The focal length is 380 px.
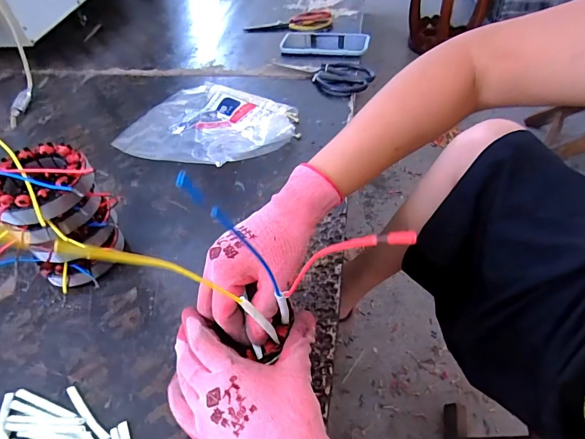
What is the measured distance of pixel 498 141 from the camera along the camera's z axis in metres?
0.53

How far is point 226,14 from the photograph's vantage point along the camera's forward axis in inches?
36.94

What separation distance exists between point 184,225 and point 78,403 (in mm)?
213

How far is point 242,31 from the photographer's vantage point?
2.753ft

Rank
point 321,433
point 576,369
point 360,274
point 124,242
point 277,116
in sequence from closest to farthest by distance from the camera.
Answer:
point 321,433 < point 576,369 < point 124,242 < point 277,116 < point 360,274

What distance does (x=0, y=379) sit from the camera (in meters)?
0.35

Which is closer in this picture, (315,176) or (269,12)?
(315,176)

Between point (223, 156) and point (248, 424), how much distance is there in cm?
29.3

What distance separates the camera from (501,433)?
2.587 ft

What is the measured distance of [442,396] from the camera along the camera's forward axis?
845 mm

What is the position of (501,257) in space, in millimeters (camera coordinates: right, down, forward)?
(271, 49, 498)

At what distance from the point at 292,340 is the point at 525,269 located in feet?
1.06

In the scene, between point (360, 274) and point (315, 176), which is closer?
point (315, 176)

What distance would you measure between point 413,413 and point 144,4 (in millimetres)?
1173

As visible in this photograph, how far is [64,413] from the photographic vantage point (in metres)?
0.32

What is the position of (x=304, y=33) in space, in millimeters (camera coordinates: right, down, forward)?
(24, -377, 780)

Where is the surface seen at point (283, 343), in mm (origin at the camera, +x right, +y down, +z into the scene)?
(-8, 104, 321)

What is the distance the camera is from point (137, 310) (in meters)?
0.39

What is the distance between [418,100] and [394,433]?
0.72 m

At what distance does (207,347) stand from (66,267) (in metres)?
0.20

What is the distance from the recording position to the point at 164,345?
1.159ft

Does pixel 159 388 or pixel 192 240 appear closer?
pixel 159 388

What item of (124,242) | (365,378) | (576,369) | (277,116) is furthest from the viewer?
(365,378)
